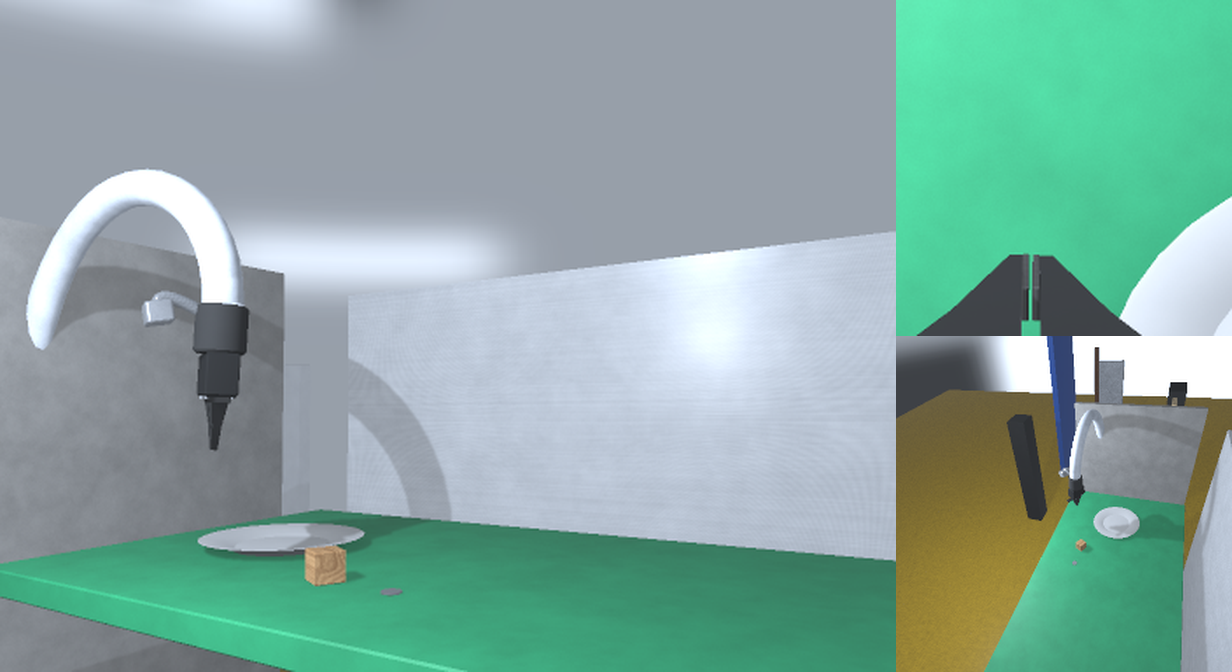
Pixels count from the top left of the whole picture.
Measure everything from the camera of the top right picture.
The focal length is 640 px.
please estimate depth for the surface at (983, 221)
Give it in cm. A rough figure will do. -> Approximately 28 centimetres
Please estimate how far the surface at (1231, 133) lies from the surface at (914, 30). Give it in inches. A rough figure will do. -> Approximately 6 inches
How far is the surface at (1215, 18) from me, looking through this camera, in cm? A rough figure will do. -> Approximately 27 centimetres
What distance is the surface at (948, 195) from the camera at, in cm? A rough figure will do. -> Approximately 28 centimetres
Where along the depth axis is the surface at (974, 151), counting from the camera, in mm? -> Approximately 276 millimetres
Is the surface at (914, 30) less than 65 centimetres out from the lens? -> Yes
